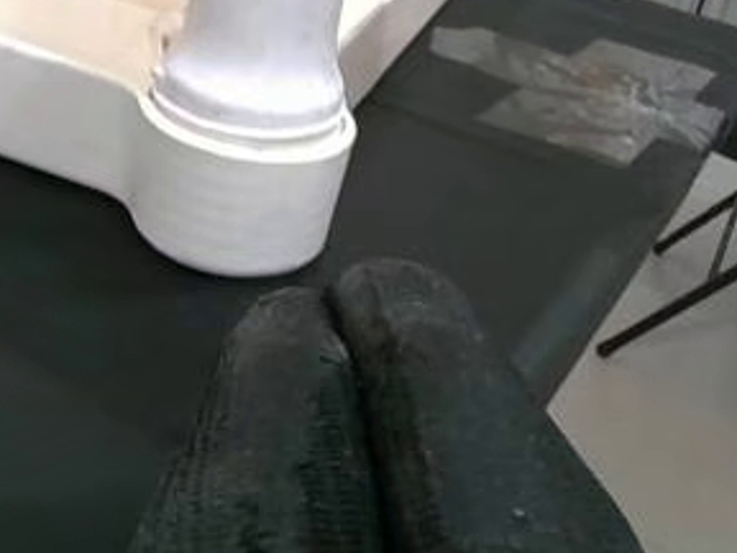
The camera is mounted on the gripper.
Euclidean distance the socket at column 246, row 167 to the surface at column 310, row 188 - 2.0 centimetres
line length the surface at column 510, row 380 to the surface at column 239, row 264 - 18.9 centimetres
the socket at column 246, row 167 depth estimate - 24.7 centimetres
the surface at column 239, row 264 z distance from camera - 26.3 centimetres
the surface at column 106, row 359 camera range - 23.7 centimetres
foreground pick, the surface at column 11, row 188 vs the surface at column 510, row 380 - the surface at column 510, row 380
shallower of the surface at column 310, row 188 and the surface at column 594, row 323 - the surface at column 310, row 188
